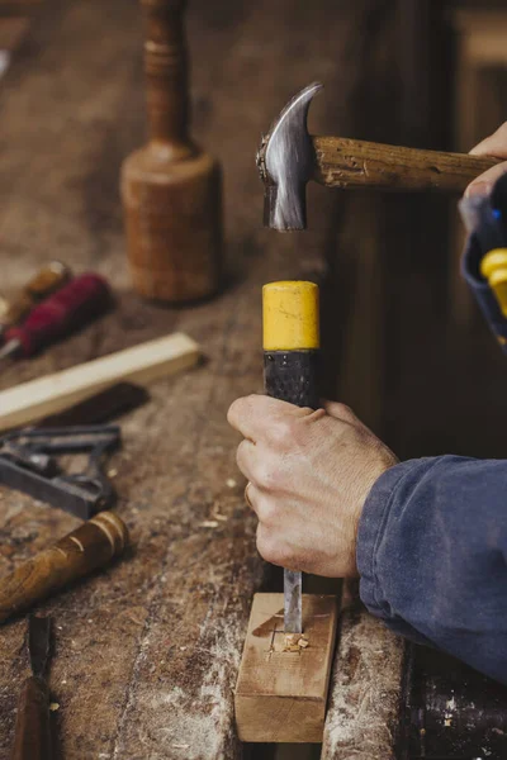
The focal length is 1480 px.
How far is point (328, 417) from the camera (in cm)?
99.4
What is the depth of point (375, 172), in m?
1.050
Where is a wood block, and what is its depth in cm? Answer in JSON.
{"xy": [285, 674], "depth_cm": 95.1}
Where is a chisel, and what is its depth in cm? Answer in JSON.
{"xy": [293, 378], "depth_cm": 98.7}
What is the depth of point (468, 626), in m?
0.897
